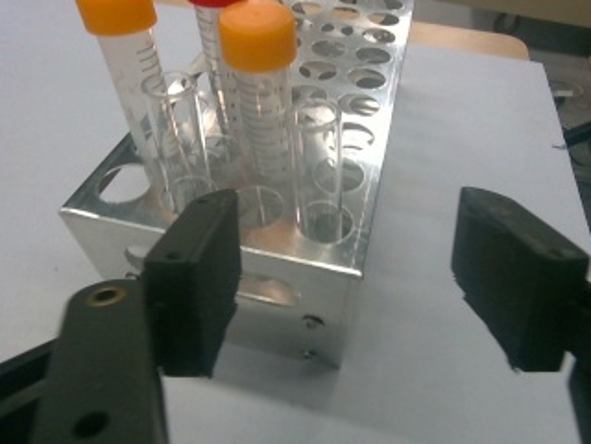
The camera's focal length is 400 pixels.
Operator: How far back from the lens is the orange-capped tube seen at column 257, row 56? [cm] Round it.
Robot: 11
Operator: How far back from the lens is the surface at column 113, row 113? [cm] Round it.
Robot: 29
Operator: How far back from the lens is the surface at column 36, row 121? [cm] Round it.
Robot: 29
